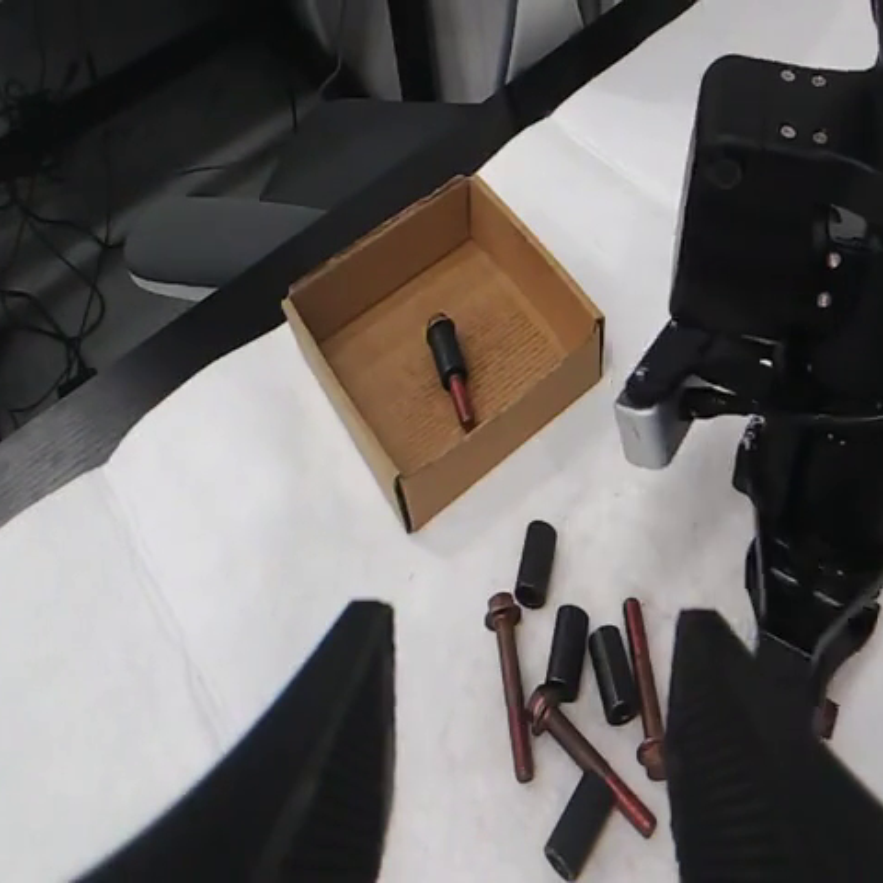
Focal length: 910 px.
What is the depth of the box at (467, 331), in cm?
49.4
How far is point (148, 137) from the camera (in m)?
1.845
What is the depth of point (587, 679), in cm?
39.3
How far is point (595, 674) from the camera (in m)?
0.393
